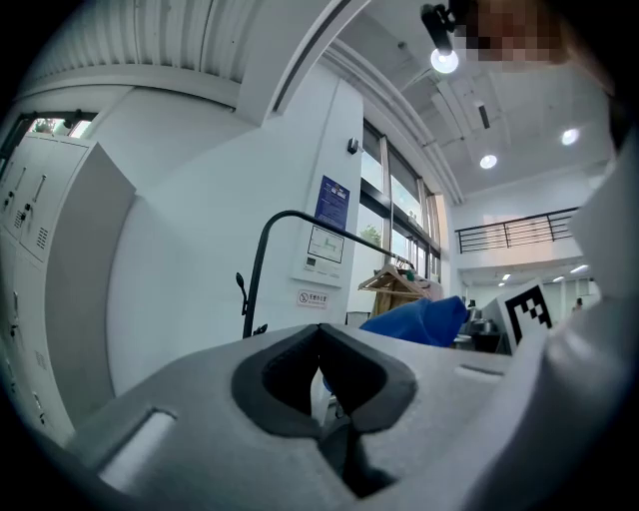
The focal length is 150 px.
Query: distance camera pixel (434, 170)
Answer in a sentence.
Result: From the lens, pixel (434, 170) is about 315 centimeters away.
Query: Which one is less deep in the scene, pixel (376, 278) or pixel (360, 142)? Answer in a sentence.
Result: Measured from the camera, the closer of pixel (376, 278) and pixel (360, 142) is pixel (376, 278).
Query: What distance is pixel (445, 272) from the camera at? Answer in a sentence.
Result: The camera sees pixel (445, 272) at a depth of 325 centimeters.
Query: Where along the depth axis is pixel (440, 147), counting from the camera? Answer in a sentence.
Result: From the viewpoint of this photo, pixel (440, 147) is 269 centimeters away.
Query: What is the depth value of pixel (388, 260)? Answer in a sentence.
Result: Pixel (388, 260) has a depth from the camera of 195 centimeters.
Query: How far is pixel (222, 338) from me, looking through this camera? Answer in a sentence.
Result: Along the camera's viewing axis, pixel (222, 338) is 71 centimeters out.
